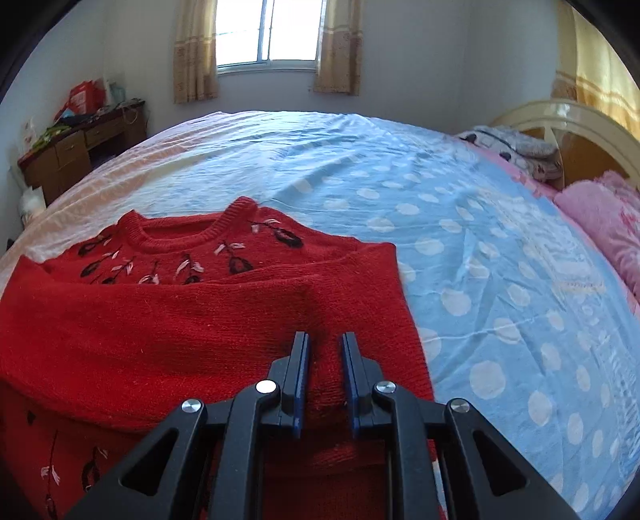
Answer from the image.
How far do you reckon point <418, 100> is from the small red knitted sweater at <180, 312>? 2221 mm
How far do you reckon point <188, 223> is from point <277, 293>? 150 mm
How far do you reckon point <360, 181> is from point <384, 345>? 277 mm
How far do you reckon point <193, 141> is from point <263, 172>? 345 mm
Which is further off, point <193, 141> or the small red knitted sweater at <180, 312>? Point <193, 141>
